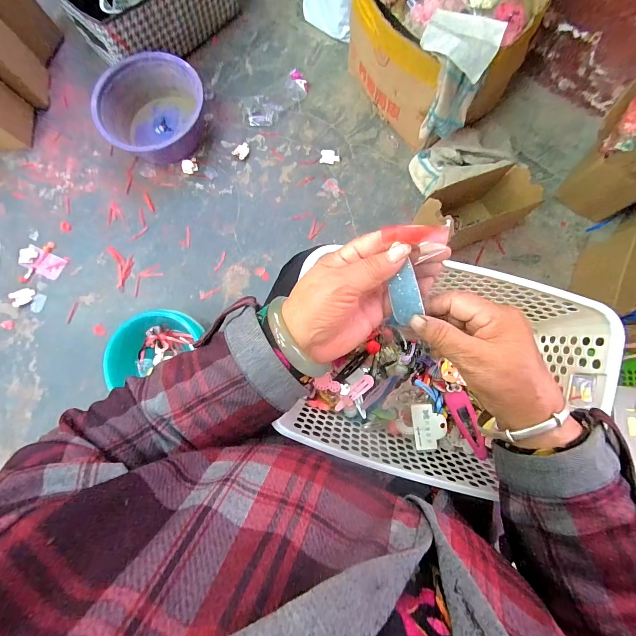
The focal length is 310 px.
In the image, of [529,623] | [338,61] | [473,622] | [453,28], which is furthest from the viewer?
[338,61]

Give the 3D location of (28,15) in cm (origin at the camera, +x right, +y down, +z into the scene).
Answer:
(-80.7, -84.4, 87.2)

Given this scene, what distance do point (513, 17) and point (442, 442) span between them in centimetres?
89.1

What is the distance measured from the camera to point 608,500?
20.3 centimetres

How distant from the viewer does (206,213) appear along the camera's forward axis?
2.859 ft

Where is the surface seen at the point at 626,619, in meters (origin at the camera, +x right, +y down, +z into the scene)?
(0.193, 0.189, 0.196)

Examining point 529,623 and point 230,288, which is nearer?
point 529,623

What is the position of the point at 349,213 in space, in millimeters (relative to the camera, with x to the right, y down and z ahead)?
(87, -288, 865)

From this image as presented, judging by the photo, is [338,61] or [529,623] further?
[338,61]

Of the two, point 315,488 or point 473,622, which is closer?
point 473,622

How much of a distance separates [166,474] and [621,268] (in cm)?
89.7

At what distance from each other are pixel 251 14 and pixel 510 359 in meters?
1.323

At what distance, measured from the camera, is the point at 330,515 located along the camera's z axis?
0.644ft

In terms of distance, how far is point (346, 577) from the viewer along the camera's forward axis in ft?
0.497

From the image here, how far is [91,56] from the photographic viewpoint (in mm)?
1029

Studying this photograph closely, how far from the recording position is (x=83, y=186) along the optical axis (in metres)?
0.891

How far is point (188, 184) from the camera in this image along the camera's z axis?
0.888m

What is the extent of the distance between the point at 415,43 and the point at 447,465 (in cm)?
79.0

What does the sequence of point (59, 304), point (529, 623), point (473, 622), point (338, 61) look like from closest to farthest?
point (473, 622) < point (529, 623) < point (59, 304) < point (338, 61)

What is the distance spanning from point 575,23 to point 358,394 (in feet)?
3.585

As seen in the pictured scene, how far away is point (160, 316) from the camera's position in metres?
0.757

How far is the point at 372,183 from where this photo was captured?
34.51 inches

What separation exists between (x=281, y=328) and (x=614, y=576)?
27.1 centimetres
